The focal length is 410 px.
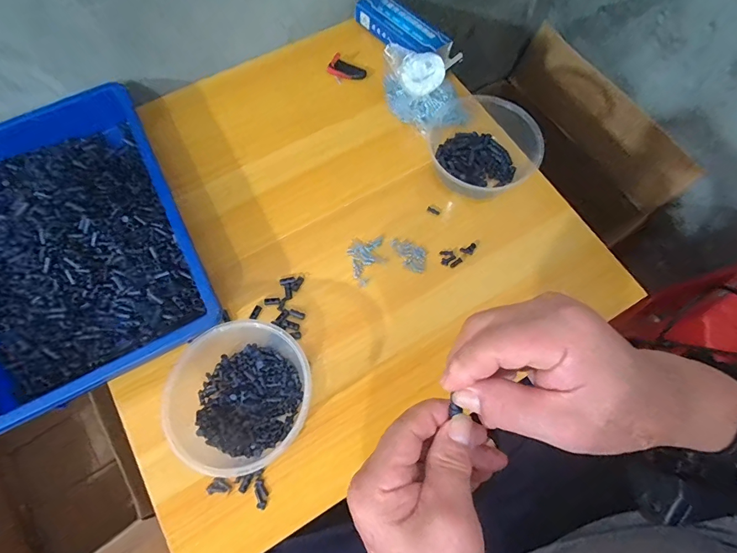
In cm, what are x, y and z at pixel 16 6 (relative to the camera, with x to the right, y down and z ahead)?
(-38.0, -29.1, 44.3)

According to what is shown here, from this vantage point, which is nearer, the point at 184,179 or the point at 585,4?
the point at 184,179

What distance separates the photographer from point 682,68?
675 millimetres

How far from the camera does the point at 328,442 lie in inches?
17.39

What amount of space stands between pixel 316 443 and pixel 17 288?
1.208 feet

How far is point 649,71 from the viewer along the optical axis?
0.731 meters

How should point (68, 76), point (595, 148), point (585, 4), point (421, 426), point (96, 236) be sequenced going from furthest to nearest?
point (595, 148) → point (585, 4) → point (68, 76) → point (96, 236) → point (421, 426)

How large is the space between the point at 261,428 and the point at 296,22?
1.879ft

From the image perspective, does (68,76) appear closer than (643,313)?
Yes

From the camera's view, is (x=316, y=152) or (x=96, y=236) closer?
(x=96, y=236)

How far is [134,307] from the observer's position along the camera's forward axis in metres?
0.472

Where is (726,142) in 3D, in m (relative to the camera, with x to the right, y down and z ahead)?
(0.608, -0.227, 0.695)

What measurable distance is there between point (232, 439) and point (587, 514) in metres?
0.359

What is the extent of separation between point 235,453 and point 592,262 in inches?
18.51

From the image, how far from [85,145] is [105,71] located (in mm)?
100

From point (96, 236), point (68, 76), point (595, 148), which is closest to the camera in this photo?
point (96, 236)

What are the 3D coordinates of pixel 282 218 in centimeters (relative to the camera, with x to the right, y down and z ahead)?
(-11.2, -7.6, 53.1)

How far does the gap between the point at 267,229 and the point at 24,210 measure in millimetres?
262

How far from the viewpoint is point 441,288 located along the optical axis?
1.631ft

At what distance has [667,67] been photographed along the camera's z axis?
0.697 meters

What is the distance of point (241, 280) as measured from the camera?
0.504 m

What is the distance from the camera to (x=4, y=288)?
0.446m

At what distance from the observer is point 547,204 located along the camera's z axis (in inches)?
21.17
